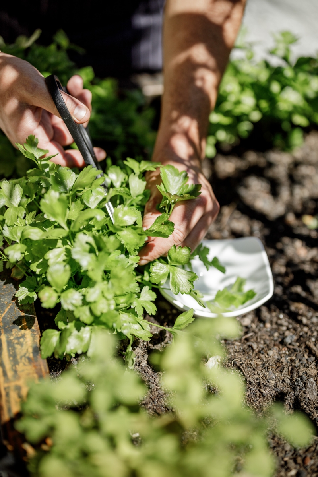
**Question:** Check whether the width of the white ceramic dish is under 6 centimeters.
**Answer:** No.

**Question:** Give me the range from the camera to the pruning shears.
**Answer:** 36.5 centimeters.

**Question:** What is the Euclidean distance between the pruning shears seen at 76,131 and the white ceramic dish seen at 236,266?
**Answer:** 25.6 centimeters.

